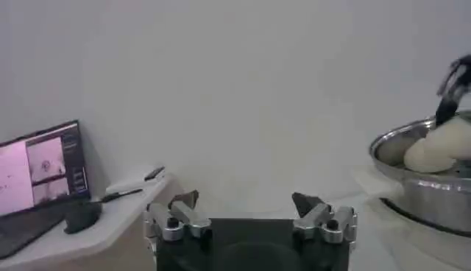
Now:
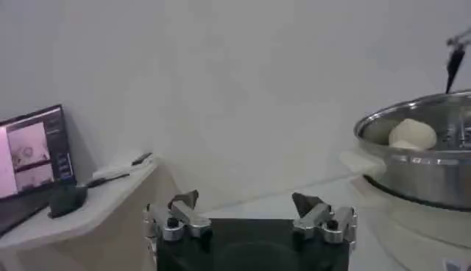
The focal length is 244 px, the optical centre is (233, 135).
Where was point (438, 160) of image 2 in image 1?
[459, 187]
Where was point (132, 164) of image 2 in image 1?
[145, 179]
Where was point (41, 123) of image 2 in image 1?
[58, 138]
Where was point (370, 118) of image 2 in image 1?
[385, 137]
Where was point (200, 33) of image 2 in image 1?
[213, 52]
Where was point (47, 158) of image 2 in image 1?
[63, 172]
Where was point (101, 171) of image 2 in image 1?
[114, 185]
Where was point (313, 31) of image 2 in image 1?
[324, 49]
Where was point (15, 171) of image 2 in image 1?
[33, 184]
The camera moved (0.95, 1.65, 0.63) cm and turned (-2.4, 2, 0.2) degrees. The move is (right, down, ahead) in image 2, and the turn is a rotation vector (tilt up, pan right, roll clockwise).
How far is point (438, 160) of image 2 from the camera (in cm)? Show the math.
Match in image 1: (459, 187)
Lens distortion: small
Corrected for the turn = (459, 187) rotated by (2.4, -2, -0.2) degrees = (442, 174)
Parallax in y = 174 − 160 = 14 px
Pixels from centre = 174 − 135 = 39 px
Depth = (focal length × move down − pixels from centre × move ahead) ÷ parallax = (244 × 1.65 − 39 × 0.63) ÷ 14 = (402.6 − 24.57) ÷ 14 = 378.03 ÷ 14 = 27.0 cm
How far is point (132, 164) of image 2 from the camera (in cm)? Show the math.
Match in image 1: (145, 179)
Lens distortion: small
Corrected for the turn = (145, 179) rotated by (2.4, -2, -0.2) degrees = (136, 169)
Parallax in y = 169 − 164 = 5 px, too small to triangulate
Estimated depth ≈ 69.6 cm
